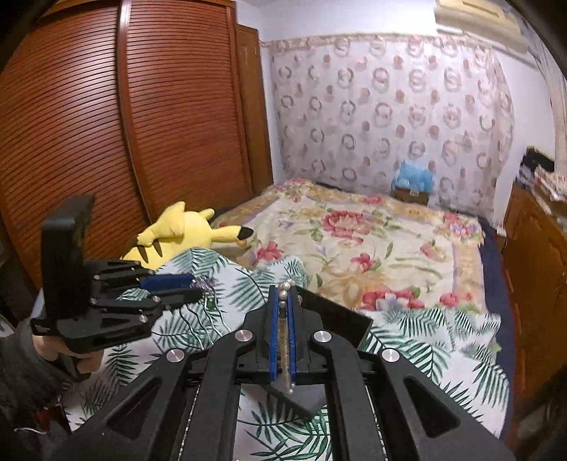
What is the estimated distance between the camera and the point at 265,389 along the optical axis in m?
0.220

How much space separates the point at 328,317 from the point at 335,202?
1.081 metres

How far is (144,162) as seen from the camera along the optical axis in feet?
2.584

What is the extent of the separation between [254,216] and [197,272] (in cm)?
71.2

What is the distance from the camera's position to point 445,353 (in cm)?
20.6

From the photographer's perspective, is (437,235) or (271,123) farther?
(271,123)

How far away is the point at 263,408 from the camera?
0.198m

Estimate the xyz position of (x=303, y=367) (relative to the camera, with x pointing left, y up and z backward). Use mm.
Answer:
(-8, -45, -67)

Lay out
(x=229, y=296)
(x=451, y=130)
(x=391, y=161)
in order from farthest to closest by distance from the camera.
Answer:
(x=391, y=161) > (x=451, y=130) > (x=229, y=296)

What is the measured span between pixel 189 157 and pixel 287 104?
4.590 feet

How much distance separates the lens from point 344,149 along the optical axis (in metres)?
1.842

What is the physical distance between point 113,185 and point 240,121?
0.821 m

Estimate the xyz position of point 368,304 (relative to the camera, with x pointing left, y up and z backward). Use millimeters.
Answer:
(-264, -199, -618)

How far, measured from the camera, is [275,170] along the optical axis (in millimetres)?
2410

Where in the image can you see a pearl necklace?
[284, 301]

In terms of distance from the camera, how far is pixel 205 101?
0.945 m

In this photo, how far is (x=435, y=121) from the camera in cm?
125.0

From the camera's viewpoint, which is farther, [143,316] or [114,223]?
[114,223]
